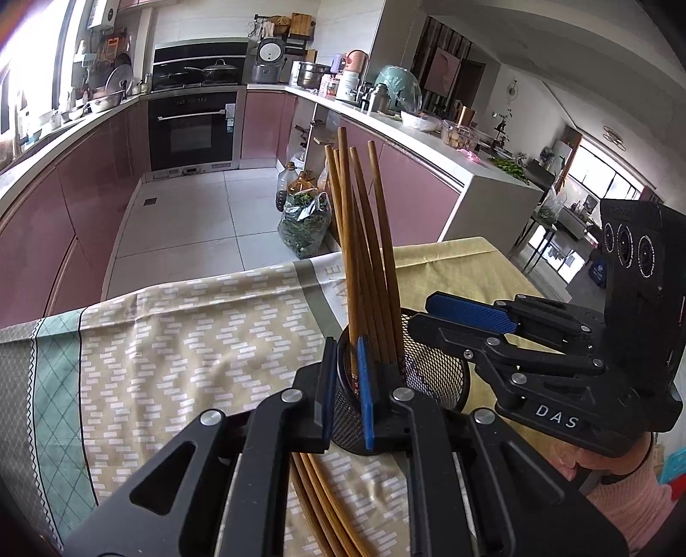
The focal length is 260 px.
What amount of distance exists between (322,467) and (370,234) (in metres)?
0.181

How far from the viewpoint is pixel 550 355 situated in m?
0.090

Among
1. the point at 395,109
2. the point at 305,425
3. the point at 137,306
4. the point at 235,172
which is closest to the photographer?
the point at 305,425

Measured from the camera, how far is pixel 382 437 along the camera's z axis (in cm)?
6.5

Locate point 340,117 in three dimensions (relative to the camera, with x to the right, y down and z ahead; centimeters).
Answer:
(-2.8, -80.8, 117.0)

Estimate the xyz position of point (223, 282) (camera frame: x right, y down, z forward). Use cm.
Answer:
(-13.5, 0.7, 26.8)

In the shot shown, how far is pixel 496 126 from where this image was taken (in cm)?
355.3

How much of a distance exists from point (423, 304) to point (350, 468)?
220mm

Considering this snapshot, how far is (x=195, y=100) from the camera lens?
1.480 m

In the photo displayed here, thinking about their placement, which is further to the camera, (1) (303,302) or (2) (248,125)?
(2) (248,125)

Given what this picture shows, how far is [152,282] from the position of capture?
1.086m

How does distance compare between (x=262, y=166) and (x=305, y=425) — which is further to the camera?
(x=262, y=166)

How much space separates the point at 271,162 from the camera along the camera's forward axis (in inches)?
87.64

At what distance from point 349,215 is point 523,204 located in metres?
1.072

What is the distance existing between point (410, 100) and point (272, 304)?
63.54 inches

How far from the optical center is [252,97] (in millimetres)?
1688

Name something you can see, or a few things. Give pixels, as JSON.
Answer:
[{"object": "black mesh holder", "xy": [433, 377]}]

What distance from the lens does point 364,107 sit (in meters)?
1.166
